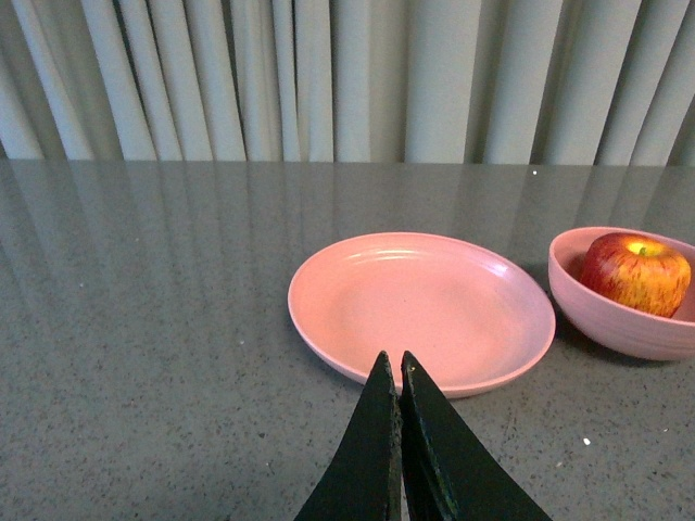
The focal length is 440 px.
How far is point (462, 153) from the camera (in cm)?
70.2
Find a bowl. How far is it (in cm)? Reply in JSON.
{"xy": [635, 333], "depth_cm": 27.2}
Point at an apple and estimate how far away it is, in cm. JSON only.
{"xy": [637, 271], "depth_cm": 30.1}
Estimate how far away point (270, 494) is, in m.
0.22
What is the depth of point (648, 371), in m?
0.30
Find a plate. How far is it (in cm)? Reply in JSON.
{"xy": [438, 297], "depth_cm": 36.2}
